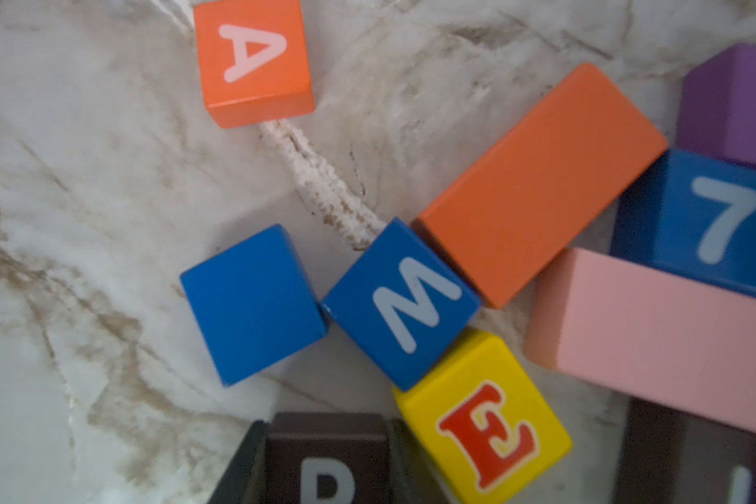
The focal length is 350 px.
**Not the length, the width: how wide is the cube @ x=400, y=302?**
about 1.2 in

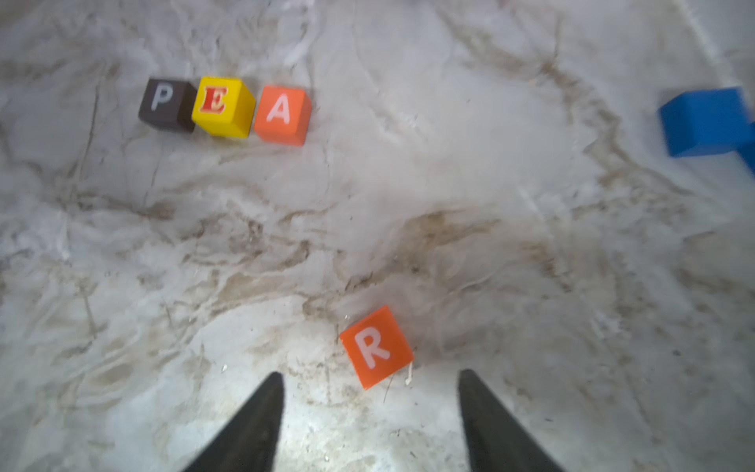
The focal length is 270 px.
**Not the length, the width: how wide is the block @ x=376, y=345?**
about 1.2 in

